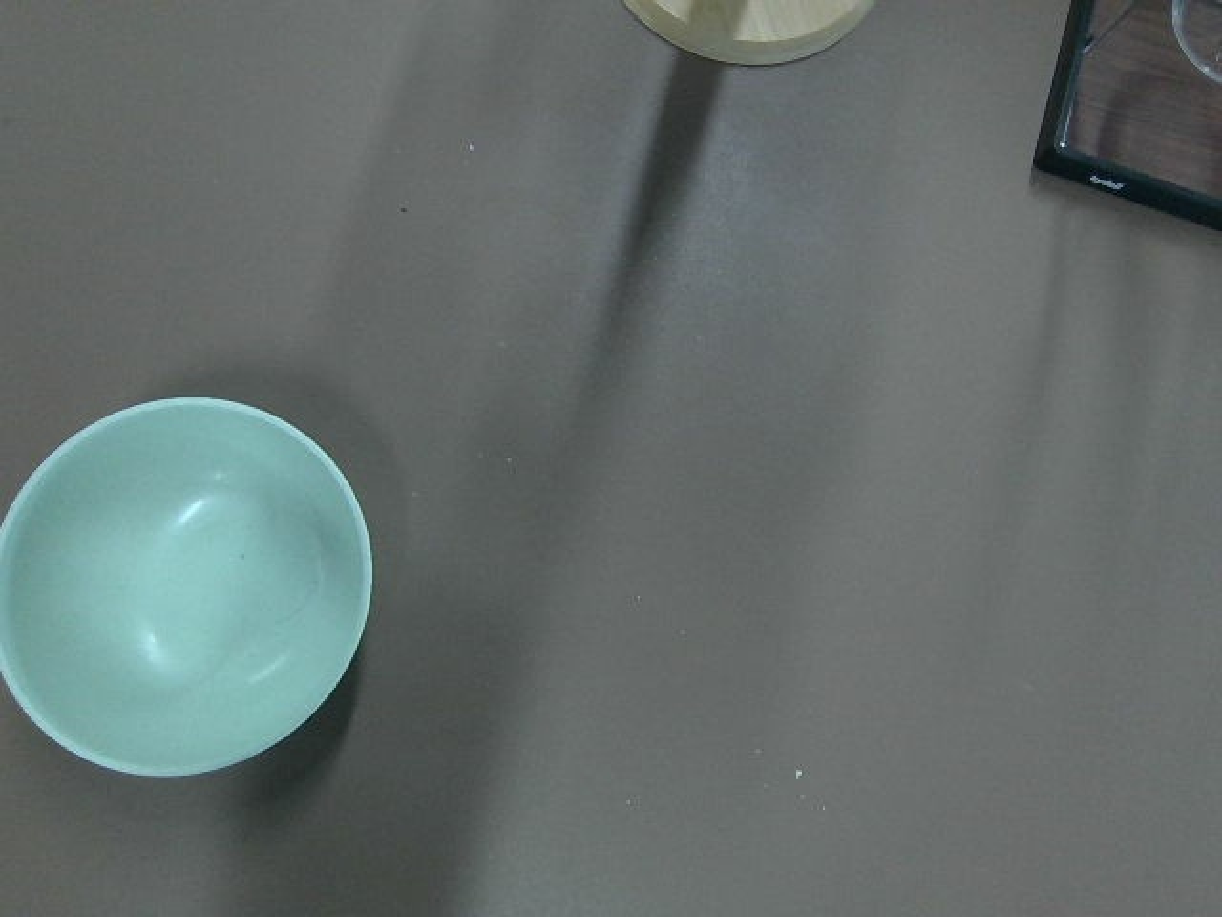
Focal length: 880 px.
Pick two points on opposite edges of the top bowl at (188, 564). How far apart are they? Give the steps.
True size ≈ 13.5 cm
Edge pixels: (186, 400), (186, 772)
Apparent size = 772 - 400 = 372 px
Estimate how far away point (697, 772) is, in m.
0.38
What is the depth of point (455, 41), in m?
0.42
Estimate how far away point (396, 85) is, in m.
0.42
